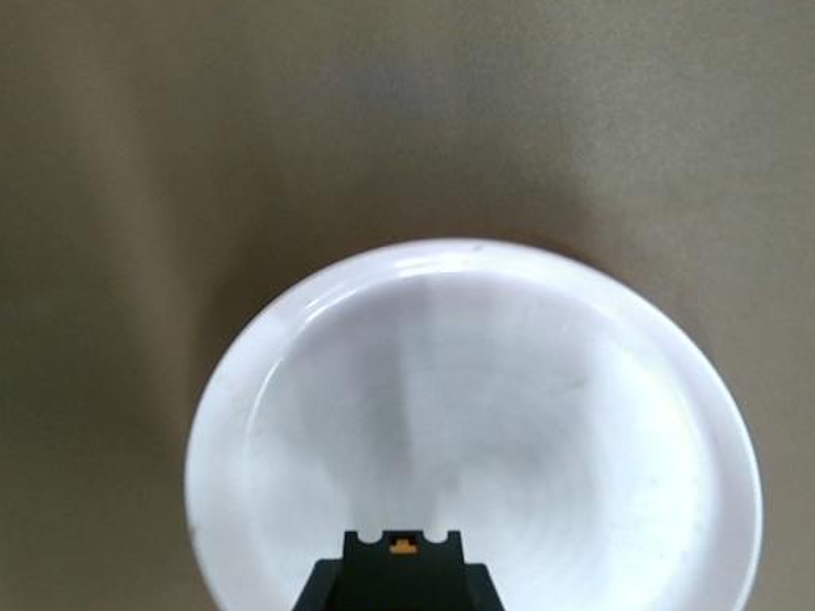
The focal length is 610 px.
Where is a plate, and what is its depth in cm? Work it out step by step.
Position in the image: (488, 390)
Edges: (195, 416), (757, 473)
Apparent span = √((757 − 195)² + (473 − 416)²) = 565 px
Real span ≈ 17.7 cm
Depth = focal length × real span / apparent span = 610 × 17.7 / 565 = 19.1 cm
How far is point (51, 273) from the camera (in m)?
0.209
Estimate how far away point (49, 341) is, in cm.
21.6
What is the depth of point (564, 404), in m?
0.197
